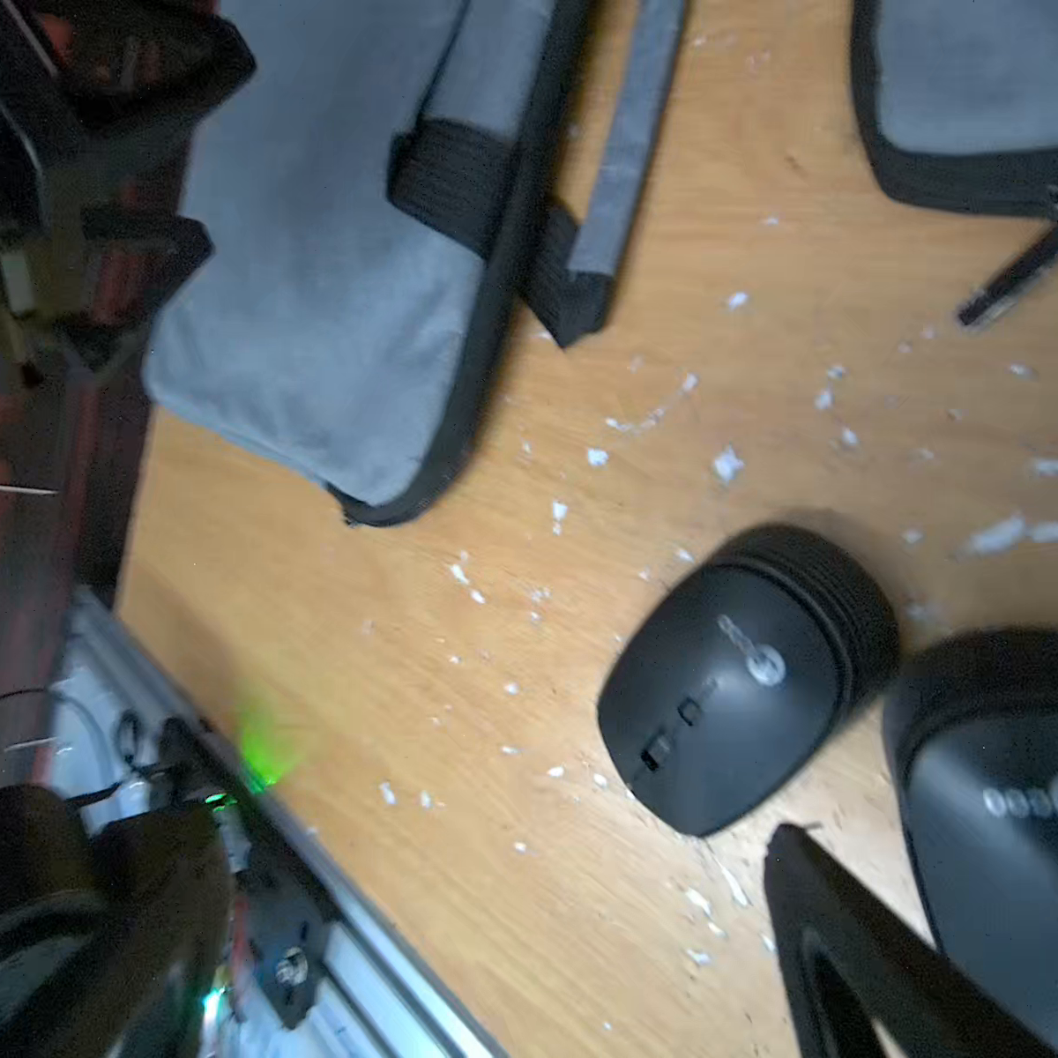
<question>Would taping a card over the right half of the image leave the black mouse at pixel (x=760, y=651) mostly uncovered?</question>
<answer>no</answer>
<question>For the black mouse to be deleted by the crop, which half of the frame should be trimmed off, left or right?</question>
<answer>right</answer>
